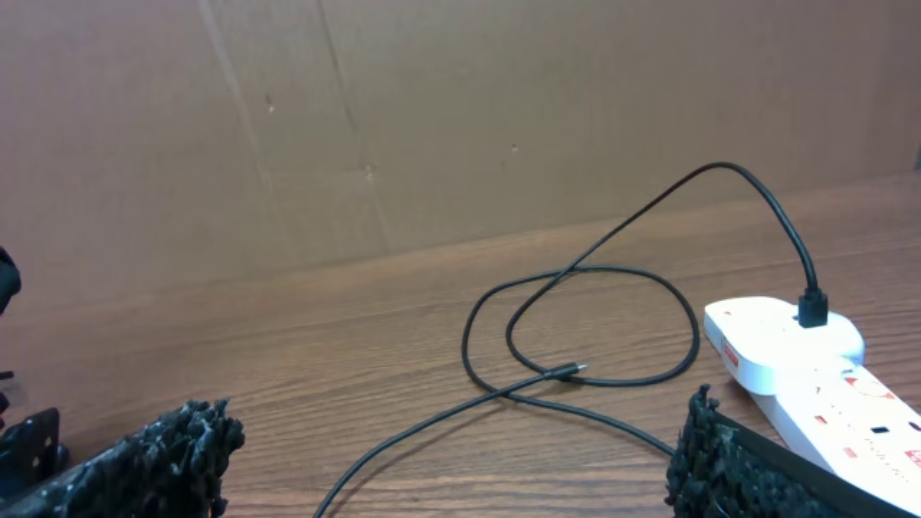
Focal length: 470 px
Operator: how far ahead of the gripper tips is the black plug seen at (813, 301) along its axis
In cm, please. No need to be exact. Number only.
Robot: 17
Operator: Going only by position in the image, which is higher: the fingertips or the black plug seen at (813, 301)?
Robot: The black plug seen at (813, 301)
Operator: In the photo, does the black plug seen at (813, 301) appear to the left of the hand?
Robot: No
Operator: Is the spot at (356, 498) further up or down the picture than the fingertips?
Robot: Down
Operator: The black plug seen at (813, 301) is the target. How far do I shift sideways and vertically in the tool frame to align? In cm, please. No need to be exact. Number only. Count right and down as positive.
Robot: [21, 7]
